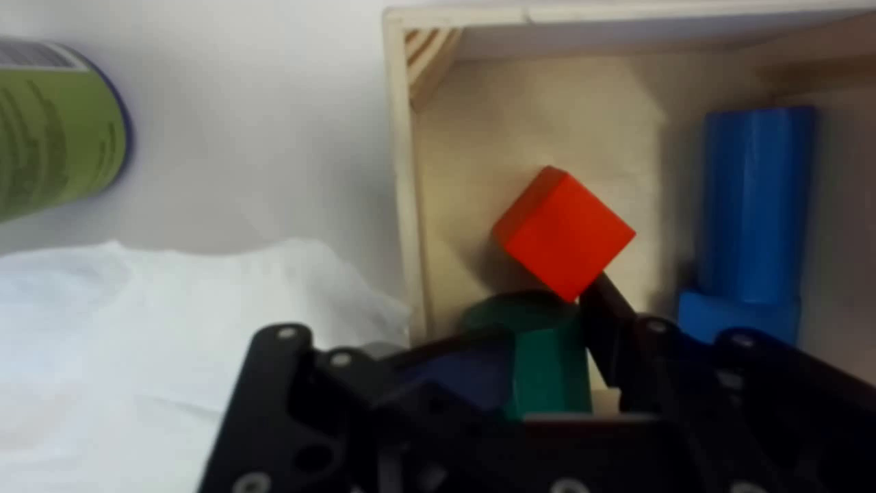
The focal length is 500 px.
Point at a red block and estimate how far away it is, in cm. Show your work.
Pixel: (564, 235)
Opposite edges: (530, 270), (594, 196)
Span in the image = sqrt((594 - 530)^2 + (270 - 196)^2) = 98 px
True span: about 2.9 cm
Depth = focal length * true span / span in the image = 500 * 2.9 / 98 = 14.8 cm
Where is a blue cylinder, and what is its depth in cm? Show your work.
Pixel: (758, 141)
Opposite edges: (748, 302), (761, 109)
Span in the image = sqrt((761 - 748)^2 + (302 - 109)^2) = 193 px
True span: about 6.4 cm
Depth = focal length * true span / span in the image = 500 * 6.4 / 193 = 16.6 cm
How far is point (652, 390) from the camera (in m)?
0.11
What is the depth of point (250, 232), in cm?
18.7
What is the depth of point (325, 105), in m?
0.18
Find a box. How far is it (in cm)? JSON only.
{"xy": [576, 87], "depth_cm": 17.3}
